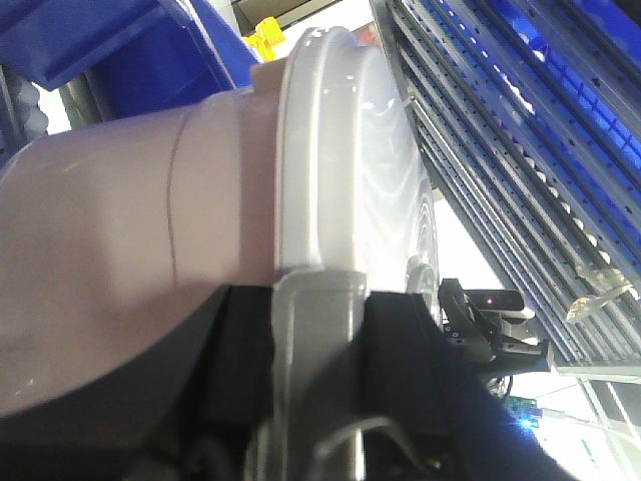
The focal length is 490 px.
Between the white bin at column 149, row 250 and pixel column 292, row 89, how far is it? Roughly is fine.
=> Approximately 6 cm
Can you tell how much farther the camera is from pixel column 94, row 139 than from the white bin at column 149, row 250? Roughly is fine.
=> Approximately 3 cm
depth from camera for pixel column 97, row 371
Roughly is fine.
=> Approximately 14 cm
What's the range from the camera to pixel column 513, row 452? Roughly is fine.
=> Approximately 7 cm
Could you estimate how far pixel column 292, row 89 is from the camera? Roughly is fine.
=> Approximately 12 cm
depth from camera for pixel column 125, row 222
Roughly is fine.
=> Approximately 14 cm
